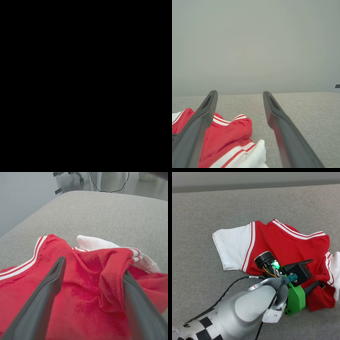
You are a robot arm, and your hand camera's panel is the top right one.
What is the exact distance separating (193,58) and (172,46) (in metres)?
0.13

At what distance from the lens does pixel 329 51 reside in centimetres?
58.4

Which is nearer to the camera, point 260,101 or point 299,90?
point 260,101

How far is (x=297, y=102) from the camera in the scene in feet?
1.28

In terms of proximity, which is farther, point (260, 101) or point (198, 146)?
point (260, 101)

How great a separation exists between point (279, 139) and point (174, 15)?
0.69m

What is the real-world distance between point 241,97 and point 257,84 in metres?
0.24

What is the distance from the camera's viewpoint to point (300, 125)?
297 millimetres

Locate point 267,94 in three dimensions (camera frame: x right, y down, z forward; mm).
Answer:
(9, 9, 103)

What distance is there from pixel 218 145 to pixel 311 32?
0.57 m

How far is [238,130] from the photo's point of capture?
228 mm

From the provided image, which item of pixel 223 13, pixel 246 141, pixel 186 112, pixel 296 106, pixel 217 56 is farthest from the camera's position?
pixel 217 56

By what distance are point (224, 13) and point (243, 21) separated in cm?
9.5

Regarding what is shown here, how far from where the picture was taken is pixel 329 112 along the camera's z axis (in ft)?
1.15

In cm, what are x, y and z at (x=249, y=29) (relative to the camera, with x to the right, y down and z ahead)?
(-2.9, -25.2, 53.0)

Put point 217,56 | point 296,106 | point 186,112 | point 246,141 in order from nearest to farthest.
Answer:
point 246,141, point 186,112, point 296,106, point 217,56

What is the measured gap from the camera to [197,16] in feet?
1.62

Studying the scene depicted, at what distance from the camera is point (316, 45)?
1.877 feet

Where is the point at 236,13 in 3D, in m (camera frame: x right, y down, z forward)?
(-0.086, -0.315, 0.498)

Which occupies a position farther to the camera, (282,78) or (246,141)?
(282,78)

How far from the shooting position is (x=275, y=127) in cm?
8.2

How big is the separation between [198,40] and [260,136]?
534 millimetres

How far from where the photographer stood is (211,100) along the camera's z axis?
90 mm
